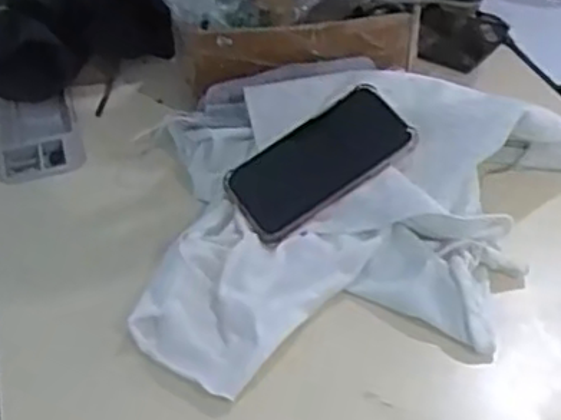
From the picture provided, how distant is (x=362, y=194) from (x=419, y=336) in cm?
12.4

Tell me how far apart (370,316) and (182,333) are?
131 millimetres

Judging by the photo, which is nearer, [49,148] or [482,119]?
[482,119]

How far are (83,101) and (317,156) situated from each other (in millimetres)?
277

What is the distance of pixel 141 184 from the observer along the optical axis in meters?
0.71

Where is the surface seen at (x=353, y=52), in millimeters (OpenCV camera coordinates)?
(66, -141, 716)

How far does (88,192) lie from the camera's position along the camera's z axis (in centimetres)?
67.1

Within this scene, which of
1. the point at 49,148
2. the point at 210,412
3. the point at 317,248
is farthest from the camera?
the point at 49,148

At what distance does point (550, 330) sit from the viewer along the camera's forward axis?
55.3cm

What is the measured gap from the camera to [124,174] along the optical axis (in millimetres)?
717

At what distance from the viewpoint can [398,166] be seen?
0.62 meters

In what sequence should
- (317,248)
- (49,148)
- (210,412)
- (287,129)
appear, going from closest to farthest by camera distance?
(210,412) → (317,248) → (287,129) → (49,148)

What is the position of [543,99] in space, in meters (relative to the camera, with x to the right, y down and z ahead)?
(0.247, -0.104, 0.751)

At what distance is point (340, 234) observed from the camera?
0.60 metres

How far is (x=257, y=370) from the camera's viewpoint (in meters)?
0.52

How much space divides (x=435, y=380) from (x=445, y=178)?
0.524 ft

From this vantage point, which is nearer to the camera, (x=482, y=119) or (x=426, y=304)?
(x=426, y=304)

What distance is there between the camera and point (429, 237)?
59.8 cm

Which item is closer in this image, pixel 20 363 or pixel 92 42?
pixel 20 363

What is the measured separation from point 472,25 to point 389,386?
47.4cm

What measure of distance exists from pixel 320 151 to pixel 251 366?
202 mm

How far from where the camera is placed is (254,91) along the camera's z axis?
2.263 ft

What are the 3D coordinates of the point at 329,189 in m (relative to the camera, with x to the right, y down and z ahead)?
(0.038, -0.016, 0.625)
